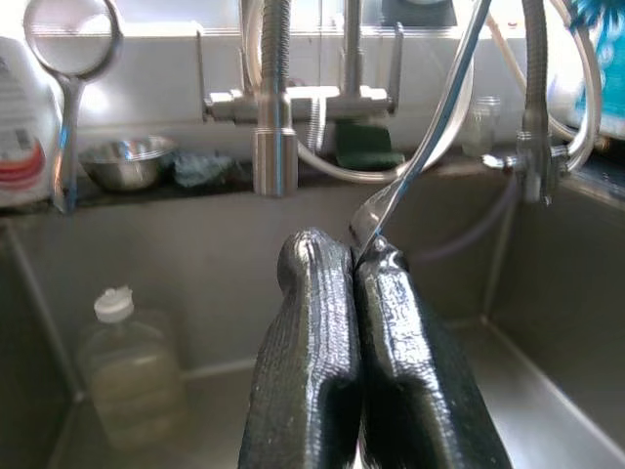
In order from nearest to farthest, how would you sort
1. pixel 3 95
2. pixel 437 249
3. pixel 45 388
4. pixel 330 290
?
pixel 330 290, pixel 3 95, pixel 45 388, pixel 437 249

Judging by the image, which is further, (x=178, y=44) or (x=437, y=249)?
(x=437, y=249)

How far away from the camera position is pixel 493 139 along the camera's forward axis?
45.8cm

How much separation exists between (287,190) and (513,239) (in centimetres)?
35.5

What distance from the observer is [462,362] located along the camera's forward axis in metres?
0.06

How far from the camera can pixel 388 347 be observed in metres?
0.06

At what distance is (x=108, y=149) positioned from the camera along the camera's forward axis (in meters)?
0.36

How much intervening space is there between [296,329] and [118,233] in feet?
1.15

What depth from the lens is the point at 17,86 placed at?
0.994ft

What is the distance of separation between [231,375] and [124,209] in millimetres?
225

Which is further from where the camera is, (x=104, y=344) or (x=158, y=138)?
(x=158, y=138)

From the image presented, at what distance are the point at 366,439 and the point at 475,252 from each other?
0.47 meters

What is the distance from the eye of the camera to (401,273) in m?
0.08

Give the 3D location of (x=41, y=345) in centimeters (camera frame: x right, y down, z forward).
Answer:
(-25.2, 10.4, 36.0)

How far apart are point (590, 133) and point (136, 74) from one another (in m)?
0.40

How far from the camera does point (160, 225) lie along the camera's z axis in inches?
14.67

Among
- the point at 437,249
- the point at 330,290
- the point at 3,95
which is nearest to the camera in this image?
the point at 330,290

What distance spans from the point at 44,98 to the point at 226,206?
0.555 ft

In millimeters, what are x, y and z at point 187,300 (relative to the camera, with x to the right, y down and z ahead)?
(-135, 72, 417)

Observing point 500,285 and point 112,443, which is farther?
point 500,285

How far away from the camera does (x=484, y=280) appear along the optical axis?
51.2 centimetres

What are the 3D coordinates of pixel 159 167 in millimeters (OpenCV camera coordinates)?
(-142, -58, 358)

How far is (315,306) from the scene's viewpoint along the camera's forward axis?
6.6 cm
